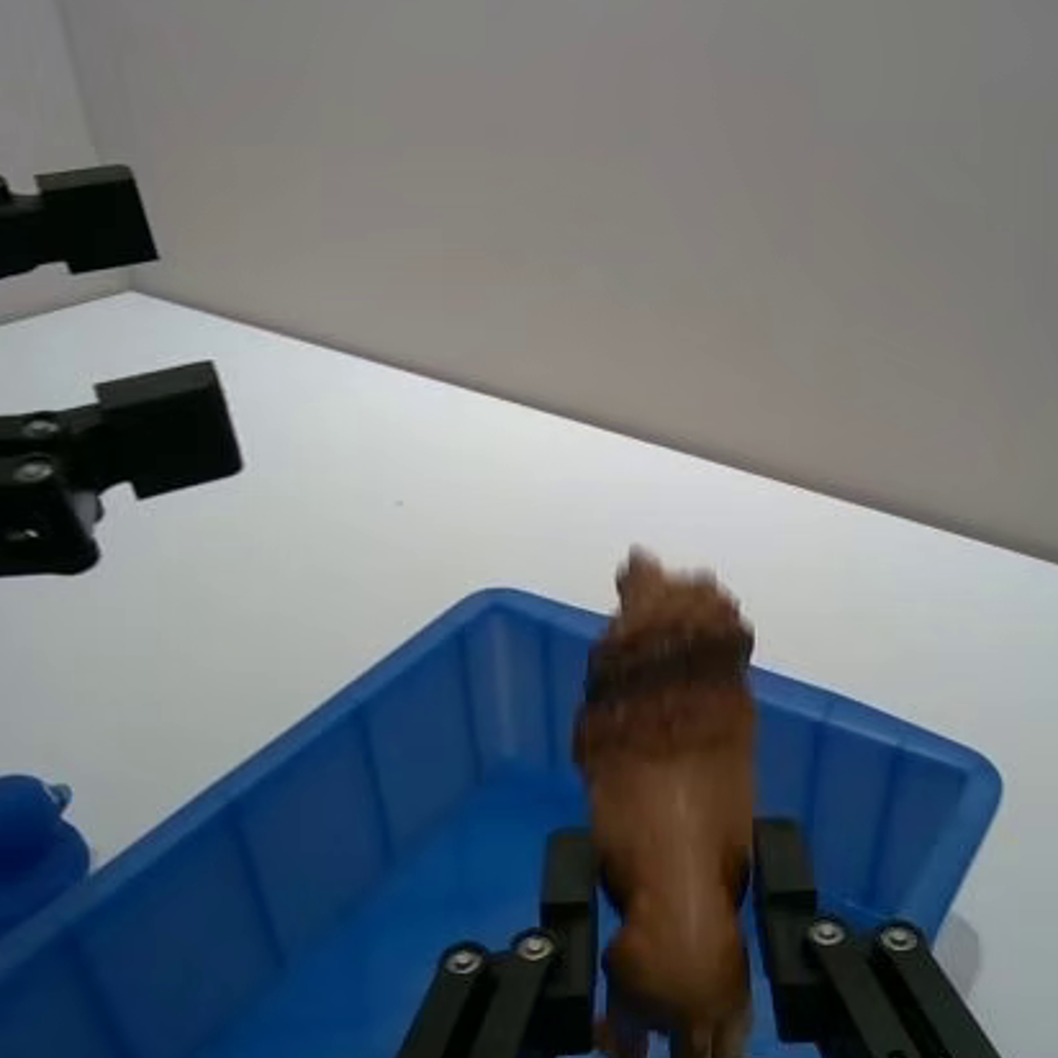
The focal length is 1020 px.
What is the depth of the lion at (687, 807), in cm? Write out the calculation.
True size ≈ 2.7 cm
Endpoints: (591, 807), (753, 807)
Size in pixels = 753 - 591 = 162 px
Distance = focal length × true size / size in pixels = 1020 × 2.7 / 162 = 17.0 cm
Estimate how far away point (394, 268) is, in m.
0.65
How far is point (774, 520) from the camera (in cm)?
51.3
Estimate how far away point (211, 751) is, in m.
0.39
